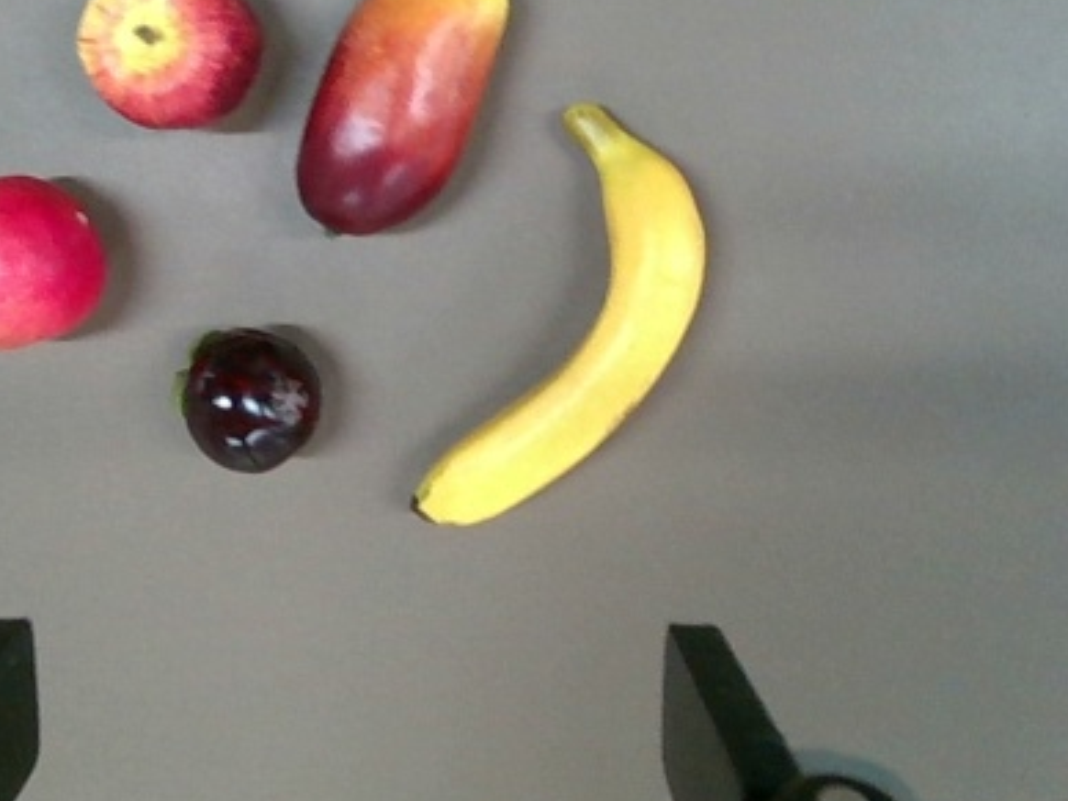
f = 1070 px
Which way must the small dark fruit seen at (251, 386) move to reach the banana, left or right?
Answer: right
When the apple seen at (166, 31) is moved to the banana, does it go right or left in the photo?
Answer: right
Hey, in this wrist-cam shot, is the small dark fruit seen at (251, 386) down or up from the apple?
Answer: down
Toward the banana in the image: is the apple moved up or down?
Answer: down
